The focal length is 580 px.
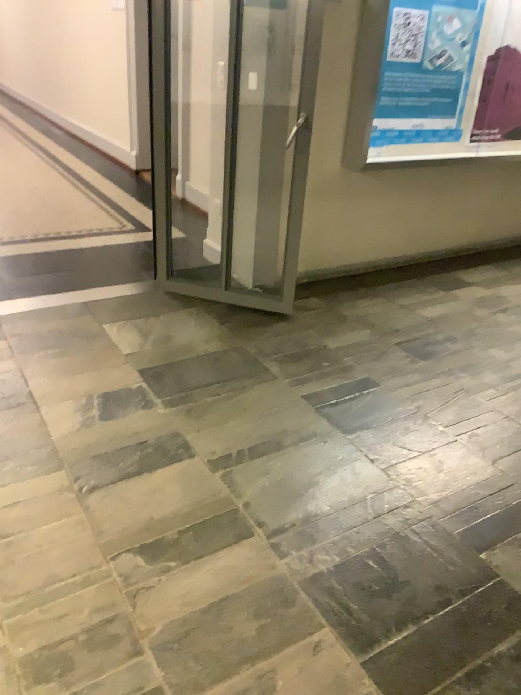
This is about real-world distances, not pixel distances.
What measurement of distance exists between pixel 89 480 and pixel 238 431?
0.61 metres

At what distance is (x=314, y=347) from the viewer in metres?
3.03

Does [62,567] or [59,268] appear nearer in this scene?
[62,567]

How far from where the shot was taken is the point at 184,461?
7.03 ft

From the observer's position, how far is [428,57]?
3.53 meters

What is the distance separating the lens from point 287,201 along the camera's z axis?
3307 mm

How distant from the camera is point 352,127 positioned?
339cm

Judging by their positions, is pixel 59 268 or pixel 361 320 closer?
pixel 361 320

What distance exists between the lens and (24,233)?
4.16 meters

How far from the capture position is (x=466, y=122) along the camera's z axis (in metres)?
3.93

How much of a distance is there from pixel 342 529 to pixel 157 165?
244 centimetres

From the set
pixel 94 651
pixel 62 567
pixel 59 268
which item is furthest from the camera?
pixel 59 268

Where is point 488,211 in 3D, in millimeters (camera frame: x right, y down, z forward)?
(1792, -1002, 4520)

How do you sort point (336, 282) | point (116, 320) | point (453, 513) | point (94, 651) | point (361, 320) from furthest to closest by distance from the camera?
point (336, 282)
point (361, 320)
point (116, 320)
point (453, 513)
point (94, 651)

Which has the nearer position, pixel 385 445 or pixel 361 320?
pixel 385 445

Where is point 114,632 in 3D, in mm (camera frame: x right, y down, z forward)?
(-382, 768, 1517)

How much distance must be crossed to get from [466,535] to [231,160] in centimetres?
213

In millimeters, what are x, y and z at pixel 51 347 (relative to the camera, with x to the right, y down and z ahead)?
(-1006, 37, 2795)

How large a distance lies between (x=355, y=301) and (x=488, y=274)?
4.06 ft

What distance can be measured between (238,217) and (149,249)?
28.8 inches

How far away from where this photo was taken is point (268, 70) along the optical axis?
3088 mm

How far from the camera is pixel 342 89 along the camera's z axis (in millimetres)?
3275

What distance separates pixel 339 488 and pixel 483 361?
1334 mm
